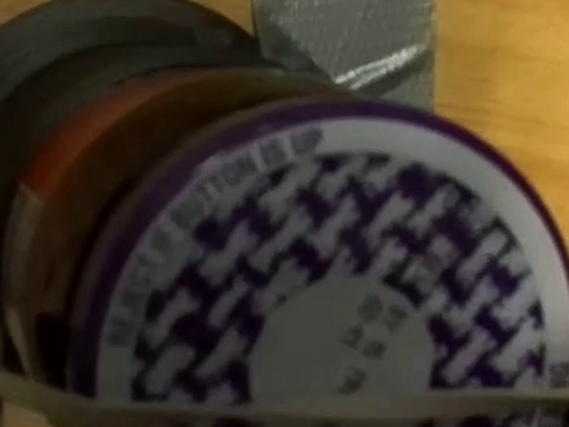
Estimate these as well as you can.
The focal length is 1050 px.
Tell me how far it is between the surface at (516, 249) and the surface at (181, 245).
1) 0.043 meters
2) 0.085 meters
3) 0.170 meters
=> 1) 0.043 meters
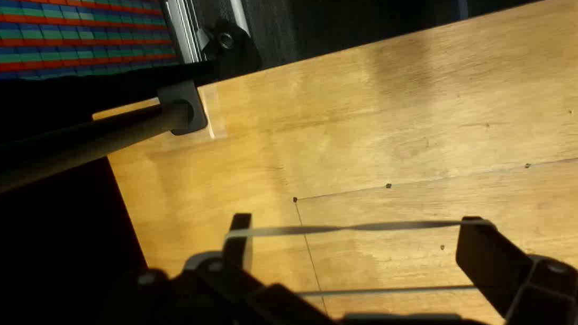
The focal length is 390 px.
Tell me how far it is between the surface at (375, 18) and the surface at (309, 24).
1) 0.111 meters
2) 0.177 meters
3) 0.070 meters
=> 2) 0.177 meters
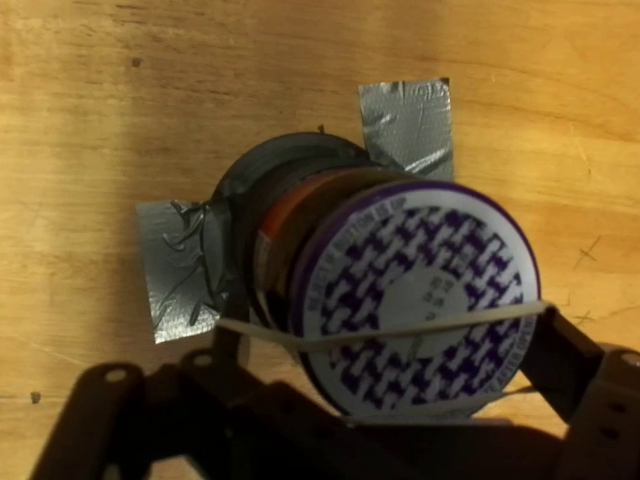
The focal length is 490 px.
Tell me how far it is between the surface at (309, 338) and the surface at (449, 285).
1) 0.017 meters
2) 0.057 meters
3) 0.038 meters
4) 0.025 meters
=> 3) 0.038 meters
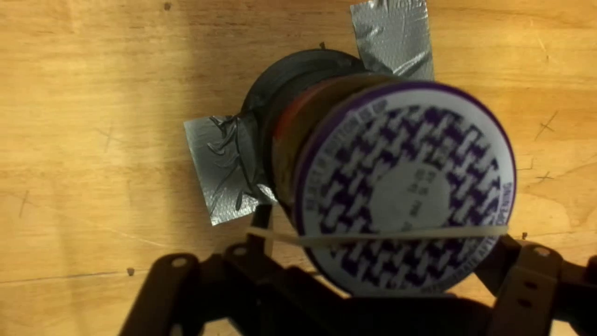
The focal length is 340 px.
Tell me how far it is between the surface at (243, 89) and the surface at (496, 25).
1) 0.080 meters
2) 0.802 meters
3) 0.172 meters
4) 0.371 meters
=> 3) 0.172 meters
